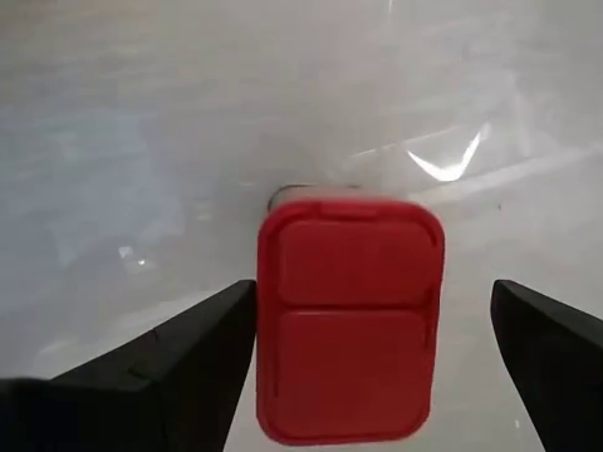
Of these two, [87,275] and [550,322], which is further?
[87,275]

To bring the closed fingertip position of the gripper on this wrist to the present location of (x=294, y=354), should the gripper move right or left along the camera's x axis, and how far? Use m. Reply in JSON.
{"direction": "left", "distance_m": 0.023}

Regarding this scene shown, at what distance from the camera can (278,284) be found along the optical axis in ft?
0.307

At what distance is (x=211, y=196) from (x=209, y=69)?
0.051 m

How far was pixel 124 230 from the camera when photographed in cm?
17.6

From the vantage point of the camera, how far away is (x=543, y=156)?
17.5 cm

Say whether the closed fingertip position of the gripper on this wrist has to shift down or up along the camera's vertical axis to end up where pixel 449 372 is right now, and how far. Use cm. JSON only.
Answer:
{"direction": "down", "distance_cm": 5.1}

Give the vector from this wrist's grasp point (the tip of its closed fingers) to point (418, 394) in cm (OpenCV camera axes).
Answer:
(0.9, 2.3, -0.8)

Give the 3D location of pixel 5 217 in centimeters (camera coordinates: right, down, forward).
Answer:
(-11.8, -0.3, 17.4)

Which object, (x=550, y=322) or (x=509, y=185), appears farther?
(x=509, y=185)

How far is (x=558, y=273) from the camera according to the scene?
184 mm

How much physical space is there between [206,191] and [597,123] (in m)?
0.178

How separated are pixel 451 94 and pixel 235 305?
135 mm

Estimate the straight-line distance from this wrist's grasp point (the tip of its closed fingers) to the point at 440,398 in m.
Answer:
0.116

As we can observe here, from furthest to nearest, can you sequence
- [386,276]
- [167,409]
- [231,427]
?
[231,427] → [386,276] → [167,409]

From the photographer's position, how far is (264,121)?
170mm

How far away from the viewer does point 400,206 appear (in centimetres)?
9.3

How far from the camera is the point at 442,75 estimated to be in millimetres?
169

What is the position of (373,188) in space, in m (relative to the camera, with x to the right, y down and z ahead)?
(0.032, -0.016, 0.176)

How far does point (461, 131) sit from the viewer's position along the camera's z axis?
173 mm

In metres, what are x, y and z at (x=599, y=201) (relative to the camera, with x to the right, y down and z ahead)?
(0.142, -0.012, 0.179)

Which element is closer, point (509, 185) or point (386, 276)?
point (386, 276)

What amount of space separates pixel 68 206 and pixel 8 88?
49mm

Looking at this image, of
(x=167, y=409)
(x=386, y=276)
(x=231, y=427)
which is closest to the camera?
(x=167, y=409)

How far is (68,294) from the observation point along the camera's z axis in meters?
0.180

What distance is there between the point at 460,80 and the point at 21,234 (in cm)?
19.3

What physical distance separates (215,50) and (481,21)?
0.112 metres
